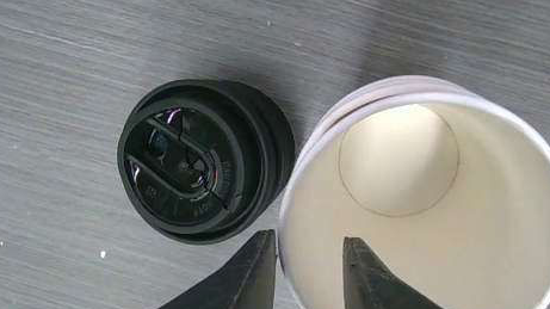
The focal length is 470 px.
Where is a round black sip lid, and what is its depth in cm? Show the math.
Pixel: (206, 147)
Edges: (145, 96), (261, 213)
Apparent size = sqrt((261 - 145)**2 + (213 - 96)**2) = 165 px
True size ~ 8.8 cm
Depth = focal length * true size / apparent size = 470 * 8.8 / 165 = 25.1 cm
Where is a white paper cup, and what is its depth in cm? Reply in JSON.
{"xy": [418, 168], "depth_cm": 23.2}
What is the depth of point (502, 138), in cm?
15.2
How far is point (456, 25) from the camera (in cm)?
27.4
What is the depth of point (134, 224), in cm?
33.1
